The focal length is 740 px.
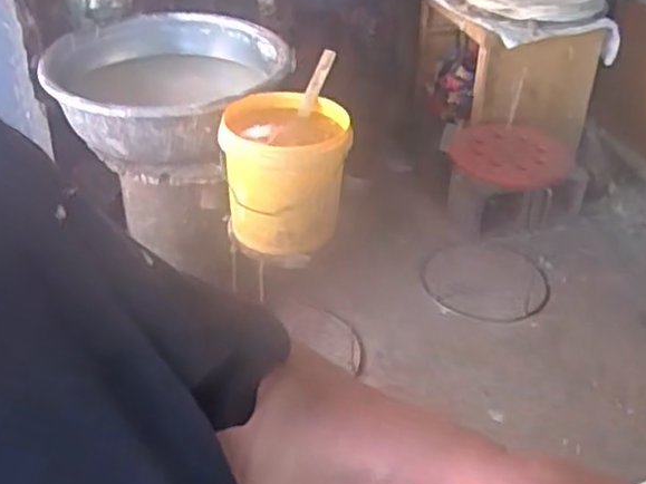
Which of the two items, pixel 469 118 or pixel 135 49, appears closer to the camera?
pixel 135 49

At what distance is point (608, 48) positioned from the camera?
2.02 metres

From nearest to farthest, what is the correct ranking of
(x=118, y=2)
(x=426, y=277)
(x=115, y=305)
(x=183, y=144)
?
(x=115, y=305) < (x=183, y=144) < (x=118, y=2) < (x=426, y=277)

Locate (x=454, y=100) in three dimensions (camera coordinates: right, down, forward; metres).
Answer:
(0.390, -0.418, 2.197)

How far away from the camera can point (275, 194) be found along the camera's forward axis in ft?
4.73

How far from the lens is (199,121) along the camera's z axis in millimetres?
1533

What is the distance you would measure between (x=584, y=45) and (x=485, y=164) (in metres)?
0.46

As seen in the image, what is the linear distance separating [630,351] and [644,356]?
3.7 centimetres

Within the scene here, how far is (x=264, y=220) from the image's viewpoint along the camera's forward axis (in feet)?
4.95

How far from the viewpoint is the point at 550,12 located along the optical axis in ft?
6.33

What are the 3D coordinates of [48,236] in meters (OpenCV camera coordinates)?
(-0.091, -0.002, 0.244)

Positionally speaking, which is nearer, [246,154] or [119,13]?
[246,154]

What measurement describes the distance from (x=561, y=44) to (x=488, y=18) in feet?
0.78

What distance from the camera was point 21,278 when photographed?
0.23 m

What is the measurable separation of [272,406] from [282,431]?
0.044 ft

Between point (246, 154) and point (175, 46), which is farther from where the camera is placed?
point (175, 46)

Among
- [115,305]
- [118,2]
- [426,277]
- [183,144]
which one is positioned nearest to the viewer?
[115,305]

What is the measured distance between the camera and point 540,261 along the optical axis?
7.558ft

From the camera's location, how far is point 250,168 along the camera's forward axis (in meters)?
1.42

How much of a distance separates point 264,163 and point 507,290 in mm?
992

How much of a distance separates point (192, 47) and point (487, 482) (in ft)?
5.94

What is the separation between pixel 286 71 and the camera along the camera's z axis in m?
1.84

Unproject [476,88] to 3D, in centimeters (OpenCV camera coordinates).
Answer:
(42.8, -42.7, 206.7)
